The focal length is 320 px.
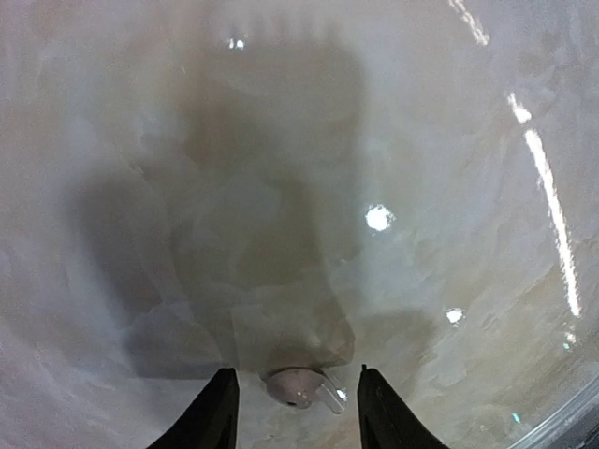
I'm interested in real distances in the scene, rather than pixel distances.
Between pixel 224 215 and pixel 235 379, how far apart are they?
0.172ft

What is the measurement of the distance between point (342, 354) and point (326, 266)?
0.036 meters

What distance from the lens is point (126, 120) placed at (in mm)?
63

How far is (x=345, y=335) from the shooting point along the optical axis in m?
0.096

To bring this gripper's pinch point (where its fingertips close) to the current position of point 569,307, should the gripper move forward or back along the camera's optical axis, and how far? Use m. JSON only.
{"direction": "forward", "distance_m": 0.021}

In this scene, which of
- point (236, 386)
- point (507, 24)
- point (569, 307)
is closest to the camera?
point (507, 24)

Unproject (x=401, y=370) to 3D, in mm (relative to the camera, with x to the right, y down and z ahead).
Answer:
(40, 58, 108)

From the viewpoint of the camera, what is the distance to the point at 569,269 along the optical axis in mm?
102

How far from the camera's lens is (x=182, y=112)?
0.064m

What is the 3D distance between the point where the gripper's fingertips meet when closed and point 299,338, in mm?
16

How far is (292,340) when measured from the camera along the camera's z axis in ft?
0.308

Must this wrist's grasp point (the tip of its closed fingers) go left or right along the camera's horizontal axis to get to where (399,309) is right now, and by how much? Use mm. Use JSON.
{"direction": "right", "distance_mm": 32}

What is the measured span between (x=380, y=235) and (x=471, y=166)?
0.105 feet

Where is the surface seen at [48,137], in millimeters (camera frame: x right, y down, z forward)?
(-62, -20, 61)

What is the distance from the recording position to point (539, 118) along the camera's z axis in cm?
7.4

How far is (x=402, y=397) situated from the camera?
117 millimetres

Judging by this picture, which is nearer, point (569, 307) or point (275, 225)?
point (275, 225)

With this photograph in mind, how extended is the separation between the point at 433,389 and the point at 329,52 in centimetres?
13.5

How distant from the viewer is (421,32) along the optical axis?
62 millimetres

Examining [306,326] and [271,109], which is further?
[306,326]

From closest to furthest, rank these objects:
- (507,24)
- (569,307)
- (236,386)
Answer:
(507,24)
(236,386)
(569,307)

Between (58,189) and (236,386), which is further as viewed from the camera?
(236,386)

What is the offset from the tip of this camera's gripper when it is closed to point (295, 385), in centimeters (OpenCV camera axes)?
(-0.1, 0.3, 0.5)

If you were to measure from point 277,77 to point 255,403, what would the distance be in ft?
0.358

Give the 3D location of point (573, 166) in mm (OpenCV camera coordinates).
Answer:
(97, -19, 82)

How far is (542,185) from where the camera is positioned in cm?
8.3

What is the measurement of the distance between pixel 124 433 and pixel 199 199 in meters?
0.127
